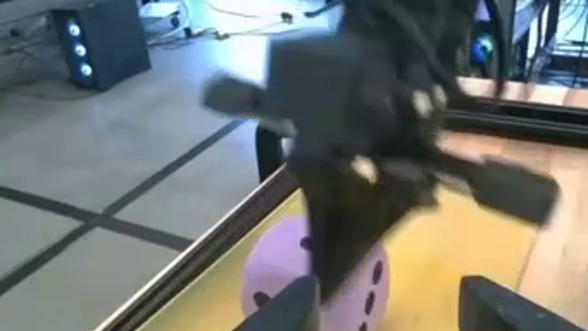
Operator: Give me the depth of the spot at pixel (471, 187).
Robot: approximately 0.23 m
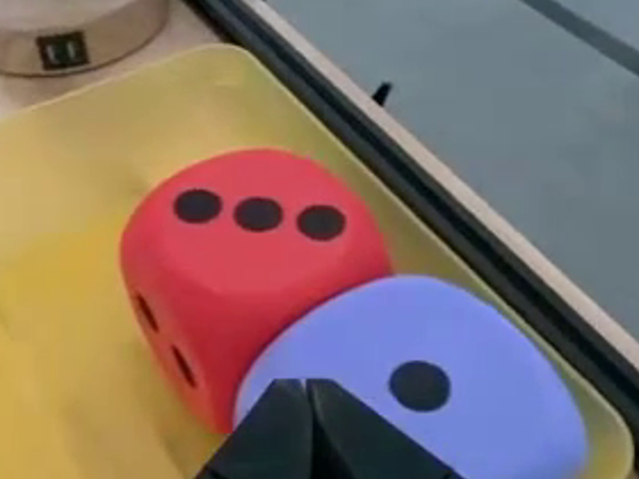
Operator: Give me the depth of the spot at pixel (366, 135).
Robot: approximately 0.39 m
